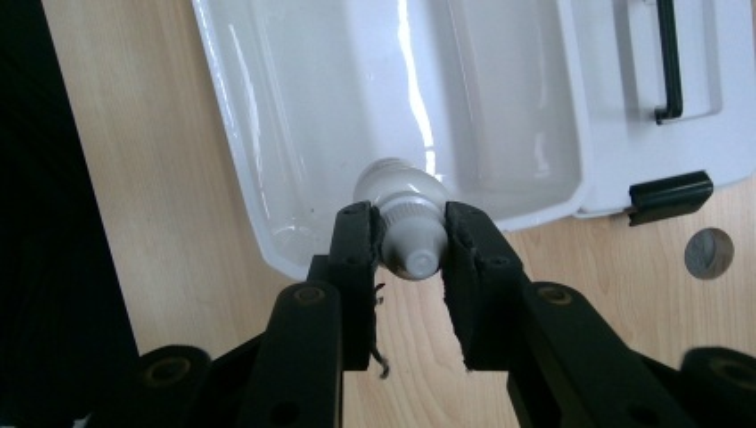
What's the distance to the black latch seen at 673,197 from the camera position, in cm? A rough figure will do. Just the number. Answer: 31
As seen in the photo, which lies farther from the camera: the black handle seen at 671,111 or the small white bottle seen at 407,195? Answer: black handle
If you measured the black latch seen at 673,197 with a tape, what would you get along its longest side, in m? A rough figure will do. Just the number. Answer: 0.07
